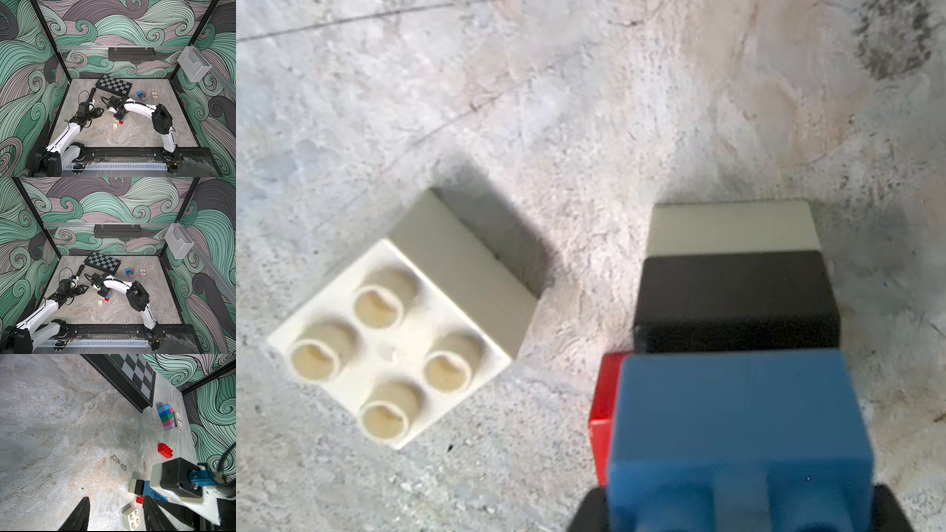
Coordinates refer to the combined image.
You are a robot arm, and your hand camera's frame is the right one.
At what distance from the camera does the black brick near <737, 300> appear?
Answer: Maybe 10.9 centimeters.
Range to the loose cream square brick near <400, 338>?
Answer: Depth: 13.4 centimeters.
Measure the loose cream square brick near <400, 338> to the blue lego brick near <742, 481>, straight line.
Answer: My estimate is 7.3 centimeters.
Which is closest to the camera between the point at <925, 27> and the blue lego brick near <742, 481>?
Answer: The blue lego brick near <742, 481>, by the look of it.
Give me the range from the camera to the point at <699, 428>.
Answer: The point at <699, 428> sits about 8.8 centimeters away.
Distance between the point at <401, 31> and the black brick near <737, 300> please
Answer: It comes to 7.6 centimeters.
